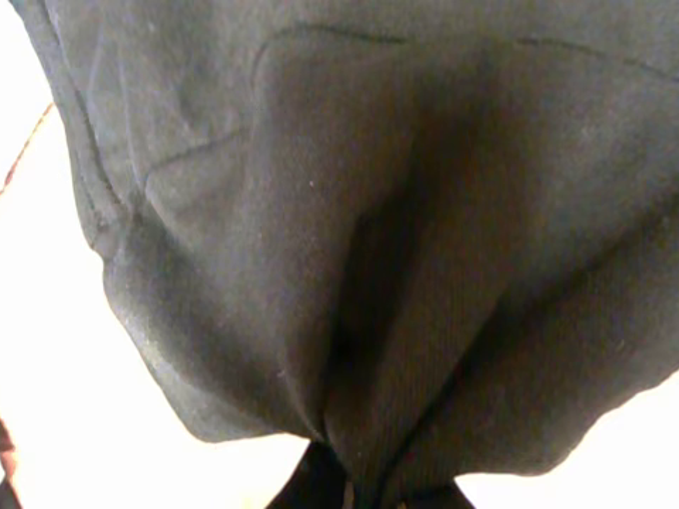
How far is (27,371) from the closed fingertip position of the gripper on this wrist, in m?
0.27

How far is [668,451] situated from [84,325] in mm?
300

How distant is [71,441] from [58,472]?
0.04m

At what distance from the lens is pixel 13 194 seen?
0.793 ft

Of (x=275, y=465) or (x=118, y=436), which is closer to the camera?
(x=275, y=465)

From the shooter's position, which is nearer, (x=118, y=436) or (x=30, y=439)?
(x=118, y=436)

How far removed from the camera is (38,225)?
244 mm

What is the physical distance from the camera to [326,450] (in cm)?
6.9

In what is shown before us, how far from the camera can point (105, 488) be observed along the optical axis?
1.013ft

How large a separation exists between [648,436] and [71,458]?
1.098ft

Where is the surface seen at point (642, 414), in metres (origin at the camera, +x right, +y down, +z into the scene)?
(0.136, 0.072, 0.194)

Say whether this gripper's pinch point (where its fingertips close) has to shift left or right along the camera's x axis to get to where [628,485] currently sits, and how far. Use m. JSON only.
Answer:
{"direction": "right", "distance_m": 0.131}

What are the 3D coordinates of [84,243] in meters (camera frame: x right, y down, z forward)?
(-0.127, -0.005, 0.240)

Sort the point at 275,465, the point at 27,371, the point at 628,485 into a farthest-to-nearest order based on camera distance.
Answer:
1. the point at 27,371
2. the point at 275,465
3. the point at 628,485

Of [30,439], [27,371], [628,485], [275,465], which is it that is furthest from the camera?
[30,439]

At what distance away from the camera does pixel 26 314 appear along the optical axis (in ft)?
0.88

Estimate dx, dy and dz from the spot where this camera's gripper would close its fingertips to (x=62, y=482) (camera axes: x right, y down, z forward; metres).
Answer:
(-0.191, 0.119, 0.224)

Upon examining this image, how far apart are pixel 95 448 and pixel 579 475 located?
0.922 ft

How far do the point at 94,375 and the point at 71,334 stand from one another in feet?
0.09

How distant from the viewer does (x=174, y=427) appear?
0.27m

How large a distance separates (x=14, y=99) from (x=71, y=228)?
62 millimetres

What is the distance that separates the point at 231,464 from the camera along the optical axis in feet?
0.89

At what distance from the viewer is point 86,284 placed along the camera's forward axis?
249mm

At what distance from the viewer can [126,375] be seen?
266 millimetres

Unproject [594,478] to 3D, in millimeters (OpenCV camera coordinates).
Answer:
(123, 108, 210)

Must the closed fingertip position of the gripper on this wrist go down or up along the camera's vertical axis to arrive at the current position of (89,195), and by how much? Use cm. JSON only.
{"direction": "up", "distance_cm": 6.2}
